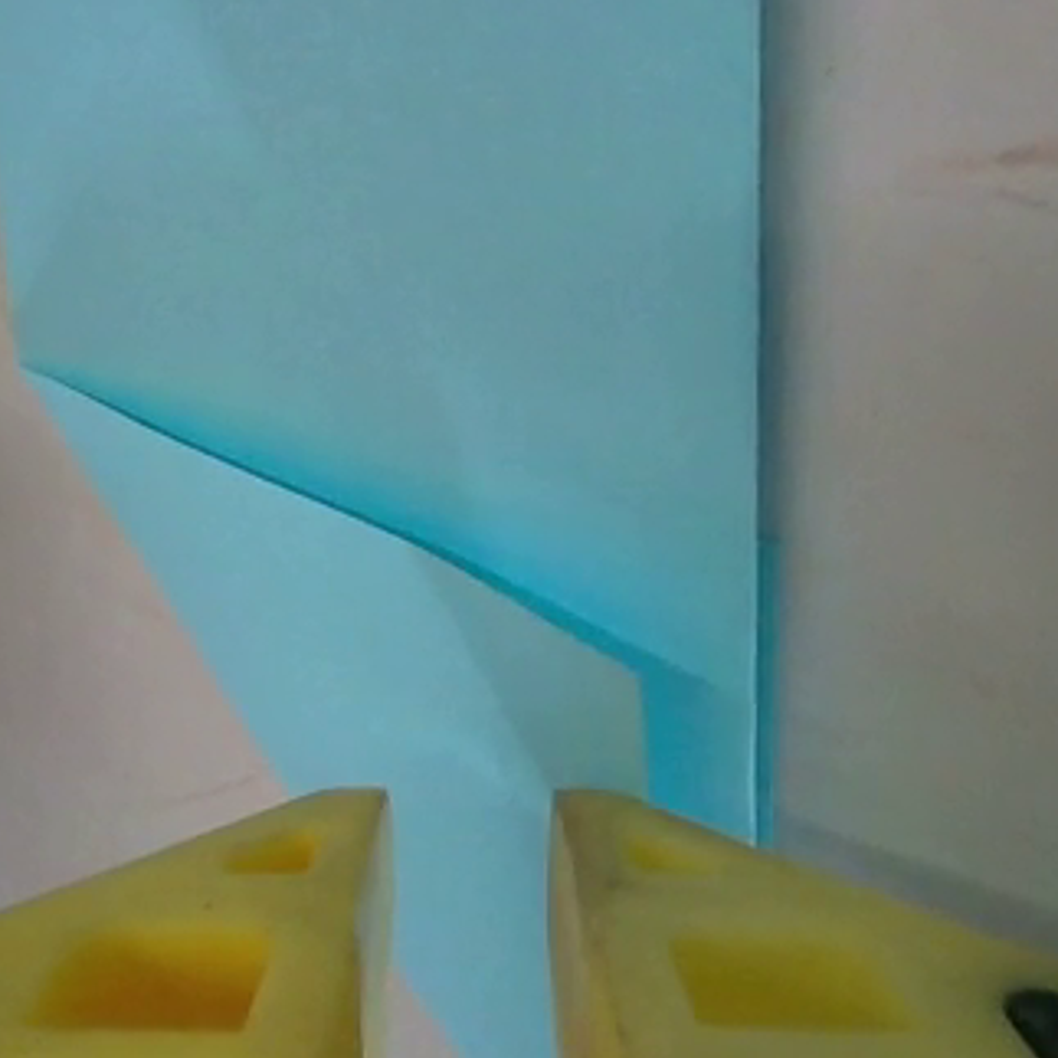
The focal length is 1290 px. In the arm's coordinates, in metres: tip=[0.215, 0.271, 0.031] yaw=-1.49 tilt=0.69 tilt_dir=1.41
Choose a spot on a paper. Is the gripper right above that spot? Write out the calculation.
Paper: pixel (397, 132)
Where the gripper would land: (621, 728)
Gap right in the image: about -0.023 m
Gap up in the image: about 0.048 m
Image right, in the arm's axes = (cos(yaw), sin(yaw)) = (cos(-1.49), sin(-1.49)) = (0.081, -0.997)
Image up, in the arm's axes = (-sin(yaw), cos(yaw)) = (0.997, 0.081)
Move = gap right * image right + gap up * image up = -0.023 * (0.081, -0.997) + 0.048 * (0.997, 0.081) = (0.046, 0.027) m
Goal = tip + move = (0.215, 0.271) + (0.046, 0.027) = (0.261, 0.298) m
Length of the move = sqrt(0.046^2 + 0.027^2) = 0.053 m
Lined up (within 0.02 m)? 0.053 >= 0.02, so no
